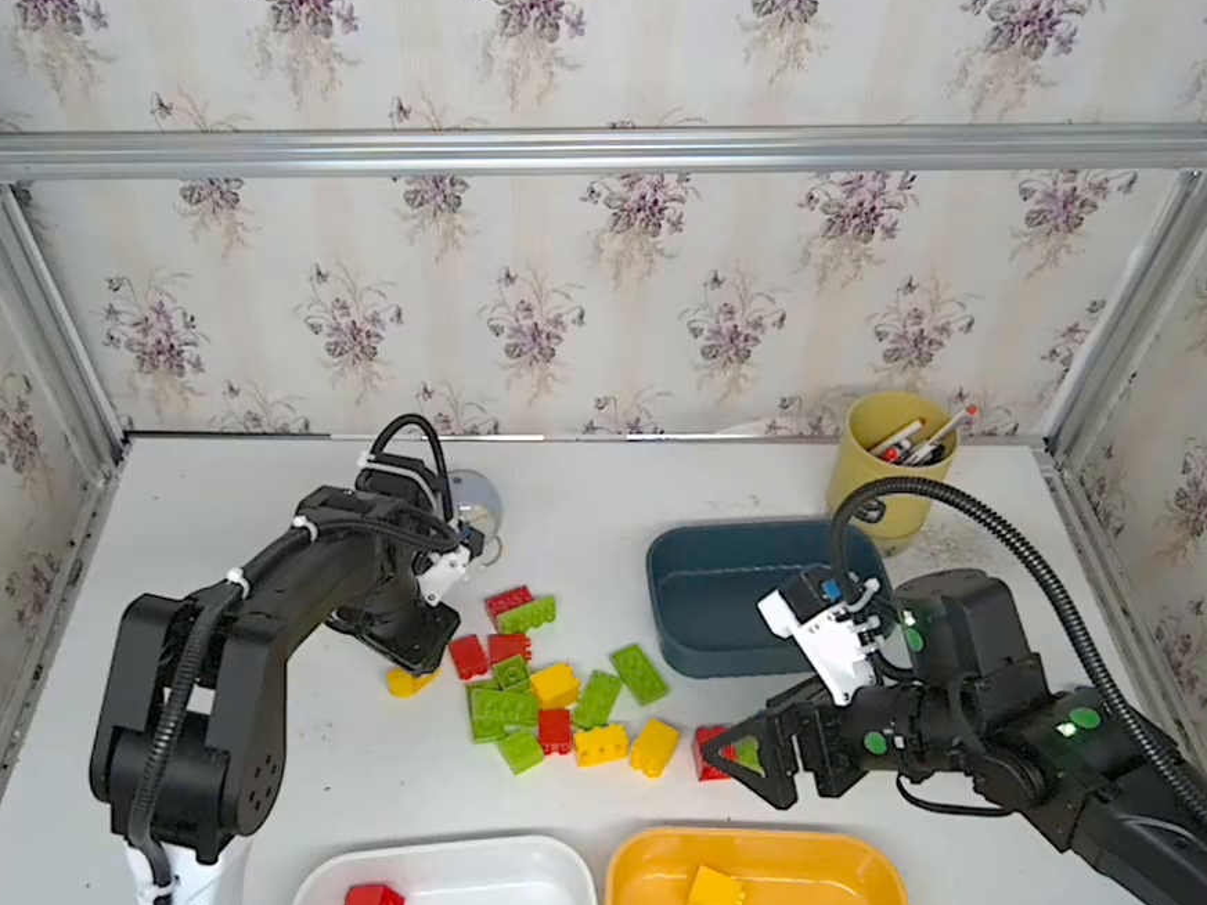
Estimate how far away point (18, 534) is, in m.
1.094
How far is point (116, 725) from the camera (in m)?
0.569
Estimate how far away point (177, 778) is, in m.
0.558
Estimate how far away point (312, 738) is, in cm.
97.8
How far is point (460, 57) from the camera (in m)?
0.974
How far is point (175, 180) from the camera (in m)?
1.056
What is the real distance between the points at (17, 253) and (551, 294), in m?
0.561
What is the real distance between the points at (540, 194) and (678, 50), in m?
0.201
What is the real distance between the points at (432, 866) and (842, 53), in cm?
83.9
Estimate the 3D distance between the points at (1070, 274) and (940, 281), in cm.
13.7
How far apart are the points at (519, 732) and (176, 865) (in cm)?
43.2
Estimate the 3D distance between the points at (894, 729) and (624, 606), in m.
0.448
